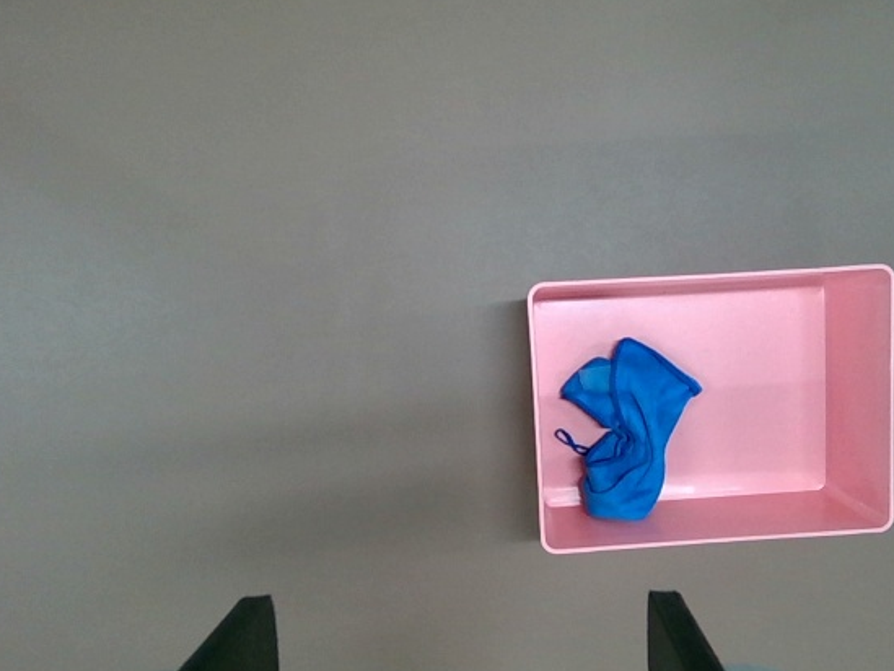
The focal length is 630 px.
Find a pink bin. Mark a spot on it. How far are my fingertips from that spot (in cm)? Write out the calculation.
Where the fingertips would meet: at (462, 605), depth ≈ 16.4 cm
Pink bin: at (780, 453), depth ≈ 65.6 cm
Ahead = object depth − fingertip depth = 65.6 − 16.4 = 49.2 cm
Right of the fingertips ≈ 30.0 cm
Down from the fingertips ≈ 2.2 cm
Total distance = √(ahead² + right² + down²) = √(49.2² + 30.0² + 2.2²) = 57.7 cm
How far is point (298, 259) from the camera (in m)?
0.631
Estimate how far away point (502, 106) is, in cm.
61.6
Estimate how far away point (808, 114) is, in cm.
61.9
